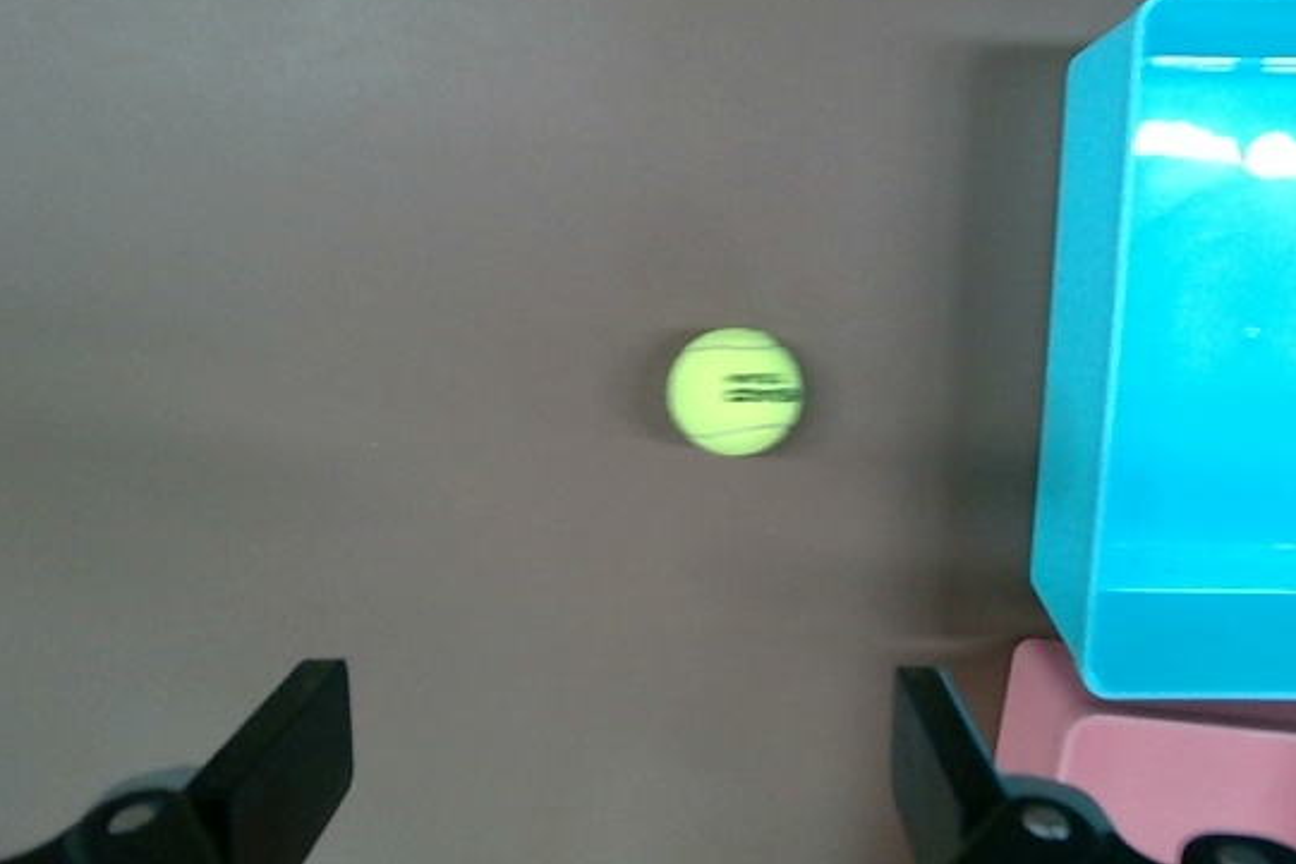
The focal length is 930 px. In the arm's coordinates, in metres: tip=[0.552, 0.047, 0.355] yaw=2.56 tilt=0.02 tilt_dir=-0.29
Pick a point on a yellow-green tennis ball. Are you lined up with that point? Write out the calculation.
Yellow-green tennis ball: pixel (736, 384)
Where the gripper would land: (677, 393)
Error right in the image ≈ 0.029 m
Error up in the image ≈ 0.006 m
Image right, in the arm's axes = (cos(yaw), sin(yaw)) = (cos(2.56), sin(2.56)) = (-0.836, 0.549)
Image up, in the arm's axes = (-sin(yaw), cos(yaw)) = (-0.549, -0.836)
Move = error right × image right + error up × image up = 0.029 × (-0.836, 0.549) + 0.006 × (-0.549, -0.836) = (-0.028, 0.011) m
Target = tip + move = (0.552, 0.047) + (-0.028, 0.011) = (0.524, 0.058) m
Distance to move = √((-0.028)² + 0.011²) = 0.030 m
Lined up (within 0.02 m)? 0.030 ≥ 0.02, so no
